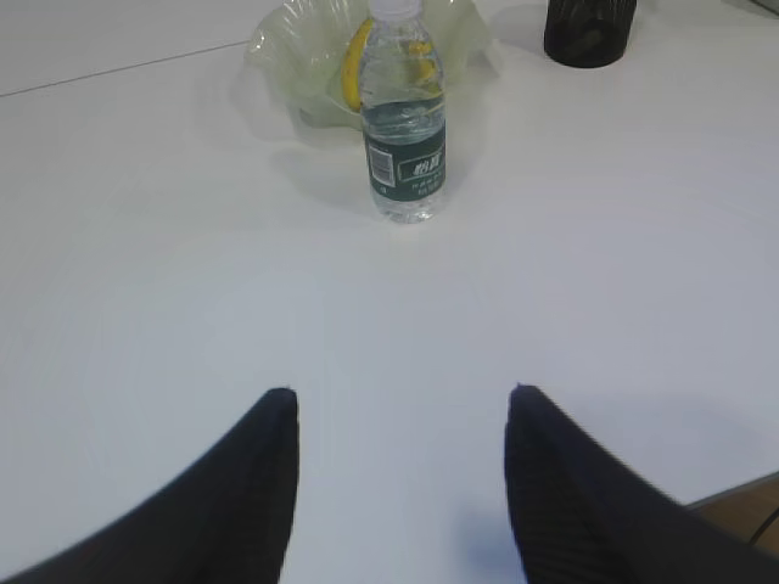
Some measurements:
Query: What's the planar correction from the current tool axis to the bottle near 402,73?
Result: right 0.3 centimetres; up 5.5 centimetres
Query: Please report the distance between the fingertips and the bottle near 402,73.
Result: about 30.1 centimetres
